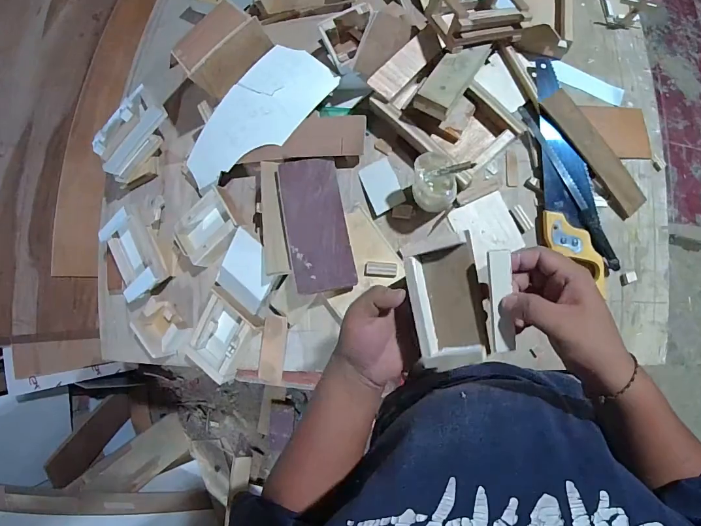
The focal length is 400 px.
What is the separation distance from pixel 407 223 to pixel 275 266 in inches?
8.66

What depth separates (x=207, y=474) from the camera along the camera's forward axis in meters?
1.466

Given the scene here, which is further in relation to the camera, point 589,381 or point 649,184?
point 649,184

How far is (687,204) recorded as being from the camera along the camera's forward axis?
1032 millimetres

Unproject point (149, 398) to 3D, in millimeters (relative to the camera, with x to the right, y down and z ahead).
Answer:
(-916, 533, 1534)

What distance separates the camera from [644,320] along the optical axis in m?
0.544

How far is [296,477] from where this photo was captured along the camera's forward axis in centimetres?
37.4

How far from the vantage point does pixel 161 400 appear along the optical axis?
1.522 metres

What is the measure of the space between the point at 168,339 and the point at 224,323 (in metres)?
0.114

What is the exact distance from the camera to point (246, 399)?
4.864 ft

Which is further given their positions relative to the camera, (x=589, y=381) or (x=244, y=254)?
(x=244, y=254)

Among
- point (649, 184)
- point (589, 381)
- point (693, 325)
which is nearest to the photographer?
point (589, 381)

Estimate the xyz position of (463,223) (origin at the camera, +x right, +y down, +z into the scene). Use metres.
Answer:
(0.175, -0.064, 0.614)

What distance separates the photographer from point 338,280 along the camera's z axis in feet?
1.935

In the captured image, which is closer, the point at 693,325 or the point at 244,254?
the point at 244,254

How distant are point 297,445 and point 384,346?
14.1cm

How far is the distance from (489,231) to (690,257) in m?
1.147

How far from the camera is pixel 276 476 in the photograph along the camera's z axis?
39.0 centimetres

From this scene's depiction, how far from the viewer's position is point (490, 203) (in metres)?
0.610

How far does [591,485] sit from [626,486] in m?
0.033

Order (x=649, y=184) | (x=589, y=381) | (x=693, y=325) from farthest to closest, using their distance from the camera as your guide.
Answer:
(x=693, y=325) → (x=649, y=184) → (x=589, y=381)

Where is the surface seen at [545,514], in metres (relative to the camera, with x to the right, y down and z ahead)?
(0.113, 0.155, 0.190)

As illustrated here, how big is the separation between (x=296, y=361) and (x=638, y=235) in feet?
2.053
